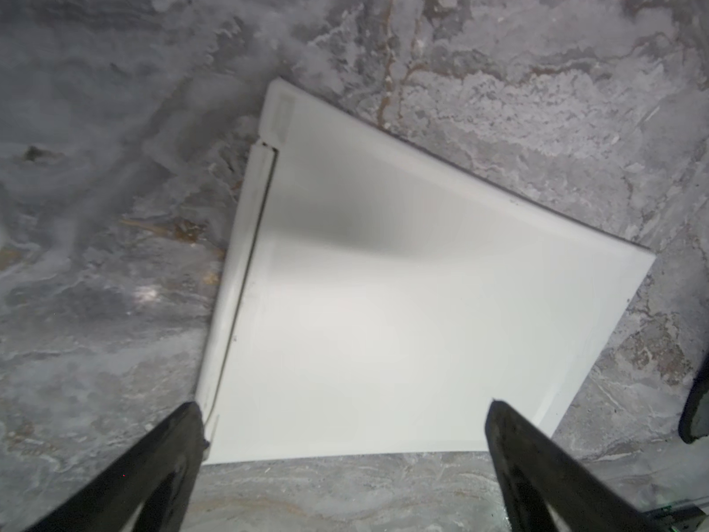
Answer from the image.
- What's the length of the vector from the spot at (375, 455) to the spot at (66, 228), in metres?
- About 0.182 metres.
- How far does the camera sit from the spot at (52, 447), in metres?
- About 0.120 metres.
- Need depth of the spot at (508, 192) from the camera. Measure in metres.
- About 0.147 metres.
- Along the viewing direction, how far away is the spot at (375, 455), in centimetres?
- About 18.3 centimetres.
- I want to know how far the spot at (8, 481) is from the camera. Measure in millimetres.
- About 119 millimetres.
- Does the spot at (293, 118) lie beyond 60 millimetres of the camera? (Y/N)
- Y.
